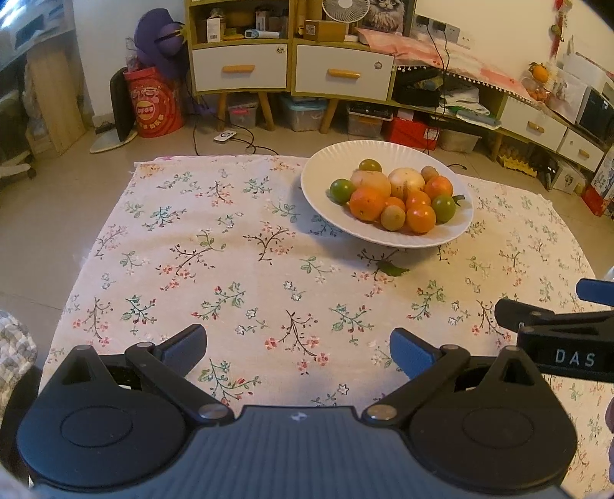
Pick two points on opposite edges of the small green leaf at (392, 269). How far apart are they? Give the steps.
Real span ≈ 2.9 cm
Opposite edges: (377, 263), (402, 274)
Span in pixels = √((402 − 377)² + (274 − 263)²) = 27 px
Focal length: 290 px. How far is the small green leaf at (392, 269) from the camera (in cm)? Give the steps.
Depth = focal length × real span ÷ span in pixels = 290 × 2.9 ÷ 27 = 31.1 cm
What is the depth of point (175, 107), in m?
1.07
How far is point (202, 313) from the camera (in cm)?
24.6
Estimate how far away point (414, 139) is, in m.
1.07
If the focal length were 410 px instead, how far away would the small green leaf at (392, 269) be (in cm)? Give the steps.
Depth = focal length × real span ÷ span in pixels = 410 × 2.9 ÷ 27 = 44.0 cm
